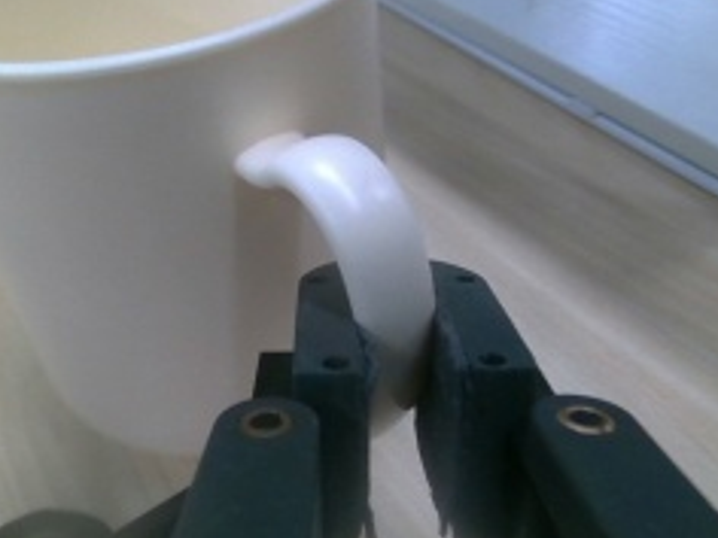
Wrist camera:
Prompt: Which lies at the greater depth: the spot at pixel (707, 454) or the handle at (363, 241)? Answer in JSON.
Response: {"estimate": "spot at pixel (707, 454)"}

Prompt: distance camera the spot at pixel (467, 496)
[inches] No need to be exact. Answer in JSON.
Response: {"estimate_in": 3}

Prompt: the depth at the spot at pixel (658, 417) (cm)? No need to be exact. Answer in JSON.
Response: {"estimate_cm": 15}

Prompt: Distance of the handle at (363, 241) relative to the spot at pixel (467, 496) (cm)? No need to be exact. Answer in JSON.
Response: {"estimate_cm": 3}

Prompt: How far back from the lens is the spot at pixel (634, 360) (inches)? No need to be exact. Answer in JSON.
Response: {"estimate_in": 6}

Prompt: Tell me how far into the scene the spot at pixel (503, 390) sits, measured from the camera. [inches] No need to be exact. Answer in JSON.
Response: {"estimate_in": 3}

